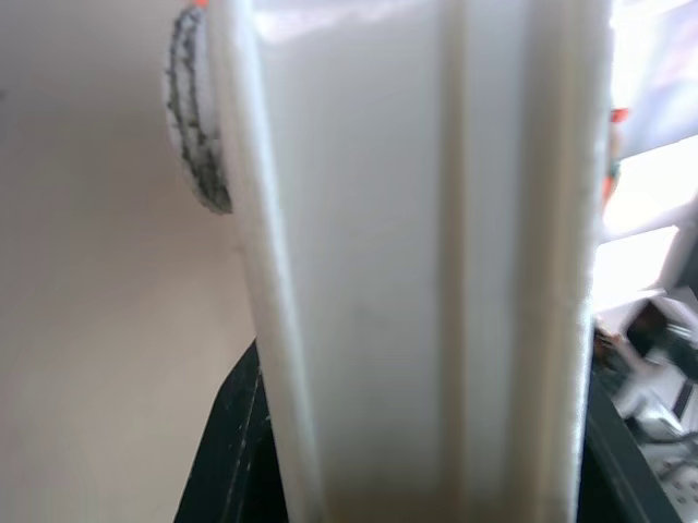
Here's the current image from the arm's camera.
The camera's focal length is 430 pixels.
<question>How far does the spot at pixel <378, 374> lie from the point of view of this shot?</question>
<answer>5.8cm</answer>
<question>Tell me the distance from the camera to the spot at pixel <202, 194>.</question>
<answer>6.4cm</answer>
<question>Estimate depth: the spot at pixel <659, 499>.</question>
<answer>5.8cm</answer>
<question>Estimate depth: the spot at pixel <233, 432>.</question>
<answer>6.2cm</answer>
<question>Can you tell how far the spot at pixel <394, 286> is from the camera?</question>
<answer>5.7cm</answer>
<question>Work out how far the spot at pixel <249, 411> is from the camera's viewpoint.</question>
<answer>6.4cm</answer>
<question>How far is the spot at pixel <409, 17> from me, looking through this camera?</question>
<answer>5.2cm</answer>
